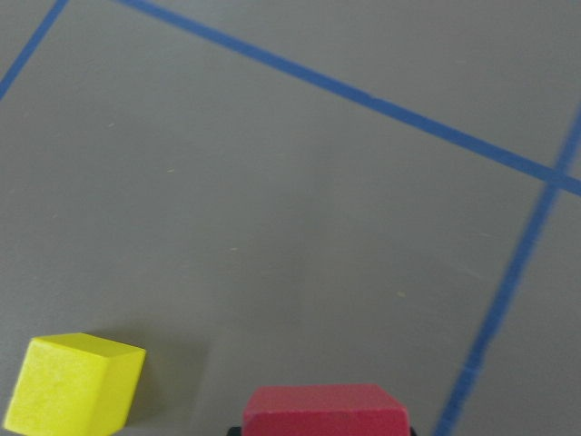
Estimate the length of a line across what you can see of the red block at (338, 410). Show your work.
True size ~ 5.2 cm
Edges: (244, 410), (406, 410)
Apparent size = 406 - 244 = 162 px
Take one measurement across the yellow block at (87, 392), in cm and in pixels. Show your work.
True size ~ 6.6 cm
Edges: (20, 373), (130, 405)
Apparent size = sqrt((130 - 20)**2 + (405 - 373)**2) = 115 px
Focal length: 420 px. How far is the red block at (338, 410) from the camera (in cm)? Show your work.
Depth = focal length * true size / apparent size = 420 * 5.2 / 162 = 13.5 cm
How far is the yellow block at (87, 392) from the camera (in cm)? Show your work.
Depth = focal length * true size / apparent size = 420 * 6.6 / 115 = 24.1 cm
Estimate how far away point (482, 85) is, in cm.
29.2
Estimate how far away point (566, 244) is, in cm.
26.5
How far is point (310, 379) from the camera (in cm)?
26.4
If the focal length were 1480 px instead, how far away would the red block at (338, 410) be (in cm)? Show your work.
Depth = focal length * true size / apparent size = 1480 * 5.2 / 162 = 47.5 cm
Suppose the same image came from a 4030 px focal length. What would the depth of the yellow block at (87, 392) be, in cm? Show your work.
Depth = focal length * true size / apparent size = 4030 * 6.6 / 115 = 231.3 cm
